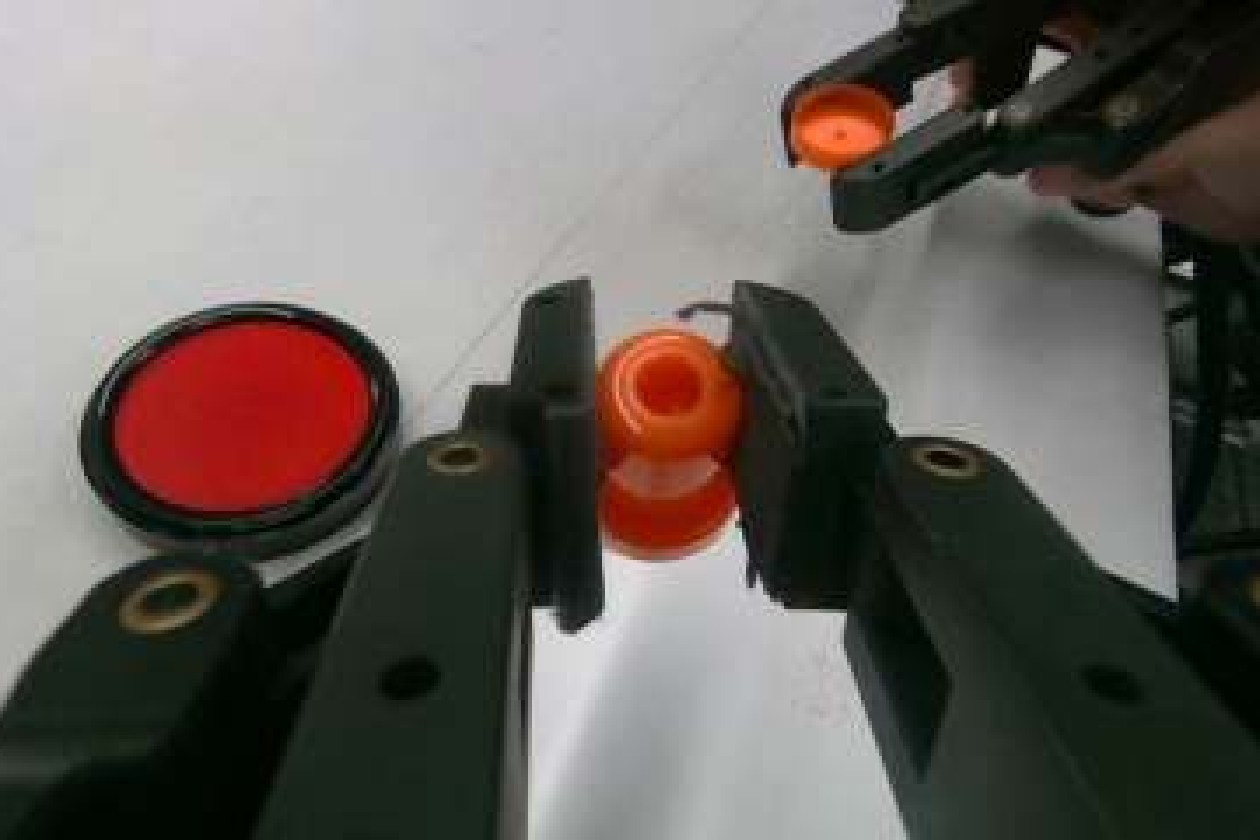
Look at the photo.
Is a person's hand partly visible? Yes, at the upper right.
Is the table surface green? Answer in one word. No
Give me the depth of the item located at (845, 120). 20.6 centimetres
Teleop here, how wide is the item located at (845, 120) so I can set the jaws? 2.9 centimetres
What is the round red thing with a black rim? It looks like an ink pad.
